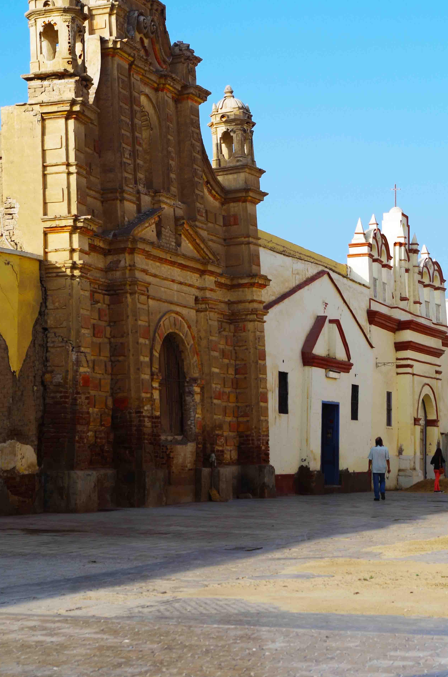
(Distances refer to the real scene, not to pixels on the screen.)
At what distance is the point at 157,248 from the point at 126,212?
2.95 ft

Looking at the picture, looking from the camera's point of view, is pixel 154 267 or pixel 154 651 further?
pixel 154 267

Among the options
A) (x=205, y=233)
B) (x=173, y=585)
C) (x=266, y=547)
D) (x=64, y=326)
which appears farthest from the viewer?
(x=205, y=233)

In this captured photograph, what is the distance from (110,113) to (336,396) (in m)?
11.4

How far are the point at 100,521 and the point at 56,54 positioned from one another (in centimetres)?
844

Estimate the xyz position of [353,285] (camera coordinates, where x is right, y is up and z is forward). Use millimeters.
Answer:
(3812, 1561, 30955)

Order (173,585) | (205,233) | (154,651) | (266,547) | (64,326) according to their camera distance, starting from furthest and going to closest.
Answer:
(205,233)
(64,326)
(266,547)
(173,585)
(154,651)

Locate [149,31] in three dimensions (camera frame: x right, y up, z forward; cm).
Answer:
(-154, 636, 2187)

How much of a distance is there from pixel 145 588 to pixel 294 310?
17932 millimetres

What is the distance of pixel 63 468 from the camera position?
17.8 metres

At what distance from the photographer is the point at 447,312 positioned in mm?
46447

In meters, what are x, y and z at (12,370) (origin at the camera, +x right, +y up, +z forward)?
(-3.47, -0.53, 17.48)

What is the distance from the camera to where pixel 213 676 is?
5.73 m

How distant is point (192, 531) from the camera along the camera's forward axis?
14645 mm

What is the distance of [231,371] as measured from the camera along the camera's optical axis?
23645mm

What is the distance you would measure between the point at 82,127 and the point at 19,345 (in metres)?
4.27

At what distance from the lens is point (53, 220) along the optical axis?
18.4 meters

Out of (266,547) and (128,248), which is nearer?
(266,547)

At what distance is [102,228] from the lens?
1973 centimetres

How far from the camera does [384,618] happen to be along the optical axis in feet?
24.7

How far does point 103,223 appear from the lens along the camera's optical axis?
19837 mm

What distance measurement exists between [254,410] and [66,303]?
260 inches
